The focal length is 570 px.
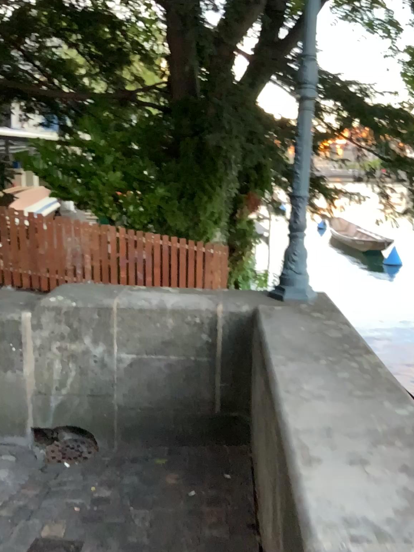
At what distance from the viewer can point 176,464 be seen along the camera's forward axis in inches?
114

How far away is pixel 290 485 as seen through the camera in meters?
1.33

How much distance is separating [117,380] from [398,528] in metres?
2.12

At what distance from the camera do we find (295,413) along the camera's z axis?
1675 mm

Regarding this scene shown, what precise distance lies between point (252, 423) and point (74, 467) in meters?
0.96

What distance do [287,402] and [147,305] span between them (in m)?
1.39

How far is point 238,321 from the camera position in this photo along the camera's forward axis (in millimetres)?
2936

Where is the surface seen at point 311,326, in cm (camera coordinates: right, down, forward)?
(47, 23, 257)

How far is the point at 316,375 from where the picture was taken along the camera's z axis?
1.99m

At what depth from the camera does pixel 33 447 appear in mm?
3030

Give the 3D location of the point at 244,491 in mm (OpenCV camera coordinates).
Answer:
(172, 995, 2619)

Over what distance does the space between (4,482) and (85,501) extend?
1.44 feet

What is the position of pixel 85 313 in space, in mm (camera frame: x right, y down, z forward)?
(-643, 198, 3028)

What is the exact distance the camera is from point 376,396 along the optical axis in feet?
5.89

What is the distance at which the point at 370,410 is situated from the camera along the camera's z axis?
5.53 ft

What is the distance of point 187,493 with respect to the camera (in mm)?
2608
